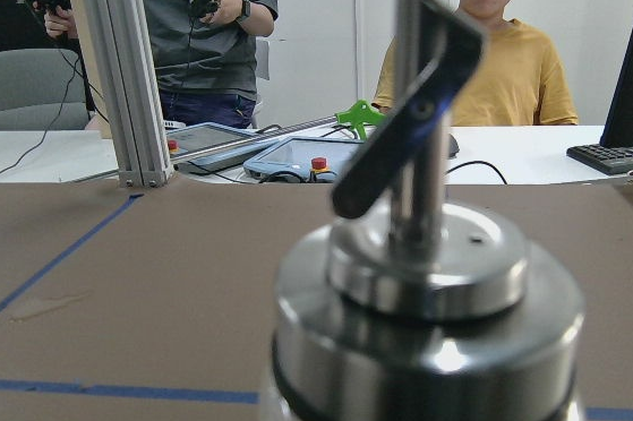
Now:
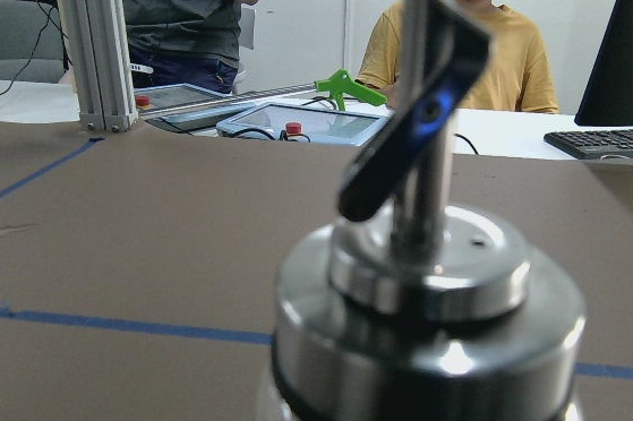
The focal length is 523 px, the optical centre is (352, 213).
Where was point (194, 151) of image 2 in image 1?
[230, 201]
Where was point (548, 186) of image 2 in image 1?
[579, 214]
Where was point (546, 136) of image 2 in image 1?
[568, 150]
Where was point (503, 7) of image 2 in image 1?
[514, 21]
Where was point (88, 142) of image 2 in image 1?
[129, 199]
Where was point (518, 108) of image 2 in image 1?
[536, 120]
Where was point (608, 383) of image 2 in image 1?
out of view
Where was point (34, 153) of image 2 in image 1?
[80, 214]
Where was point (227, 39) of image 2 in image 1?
[244, 73]
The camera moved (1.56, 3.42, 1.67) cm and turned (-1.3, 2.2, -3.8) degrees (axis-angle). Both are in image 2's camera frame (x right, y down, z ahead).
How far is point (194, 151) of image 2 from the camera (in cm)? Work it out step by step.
In image 1: (230, 201)
Lens distortion: small
Corrected for the turn = (230, 201) rotated by (1.3, -2.2, 3.8) degrees = (210, 180)
Shift in y = 180 − 151 = 29 px
Pixels from centre = 180 − 213 = -33 px
Depth = (focal length × move down − pixels from centre × move ahead) / shift = (523 × 3.42 − (-33) × 1.67) / 29 = (1788.66 − (-55.11)) / 29 = 1843.77 / 29 = 63.6 cm
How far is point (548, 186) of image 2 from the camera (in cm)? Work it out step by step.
In image 1: (579, 214)
Lens distortion: small
Corrected for the turn = (579, 214) rotated by (1.3, -2.2, 3.8) degrees = (555, 216)
Shift in y = 216 − 186 = 30 px
Pixels from centre = 216 − 213 = 3 px
Depth = (focal length × move down − pixels from centre × move ahead) / shift = (523 × 3.42 − 3 × 1.67) / 30 = (1788.66 − 5.01) / 30 = 1783.65 / 30 = 59.5 cm
